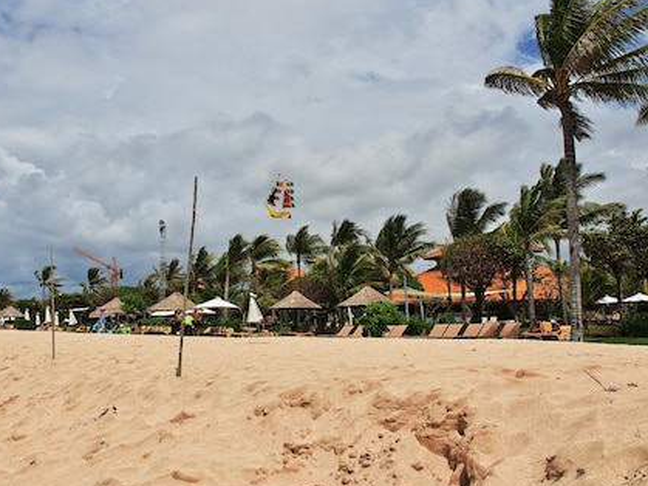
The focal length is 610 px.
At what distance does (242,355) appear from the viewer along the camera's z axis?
10.5m

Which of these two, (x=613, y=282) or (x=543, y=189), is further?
(x=613, y=282)

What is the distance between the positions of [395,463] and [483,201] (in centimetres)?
2796

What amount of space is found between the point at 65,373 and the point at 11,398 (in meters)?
0.92

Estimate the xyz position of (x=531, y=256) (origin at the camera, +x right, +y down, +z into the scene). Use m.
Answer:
(8.98, 0.57, 27.46)

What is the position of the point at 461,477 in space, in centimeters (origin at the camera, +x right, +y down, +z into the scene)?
(90, 154, 412)

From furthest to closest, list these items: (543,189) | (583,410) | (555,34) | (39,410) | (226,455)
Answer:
(543,189) → (555,34) → (39,410) → (226,455) → (583,410)

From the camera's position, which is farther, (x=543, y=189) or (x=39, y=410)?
(x=543, y=189)

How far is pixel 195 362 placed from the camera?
9518mm

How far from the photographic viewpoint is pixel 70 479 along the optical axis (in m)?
5.44

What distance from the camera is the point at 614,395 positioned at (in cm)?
447

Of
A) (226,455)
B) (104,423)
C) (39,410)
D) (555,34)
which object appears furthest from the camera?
(555,34)

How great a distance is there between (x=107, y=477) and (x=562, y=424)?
366 cm

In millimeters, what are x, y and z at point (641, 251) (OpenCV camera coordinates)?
(12553, 334, 25467)

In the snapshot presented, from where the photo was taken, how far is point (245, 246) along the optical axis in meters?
41.0

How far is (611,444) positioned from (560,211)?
81.3 feet

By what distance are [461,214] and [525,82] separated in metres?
14.3

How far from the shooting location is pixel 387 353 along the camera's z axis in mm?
9302

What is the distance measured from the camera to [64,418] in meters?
7.49

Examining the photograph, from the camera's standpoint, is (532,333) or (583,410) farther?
(532,333)

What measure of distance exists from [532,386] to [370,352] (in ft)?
15.9

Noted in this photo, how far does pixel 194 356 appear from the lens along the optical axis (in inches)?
416

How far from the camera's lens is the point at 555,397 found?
4.67 meters
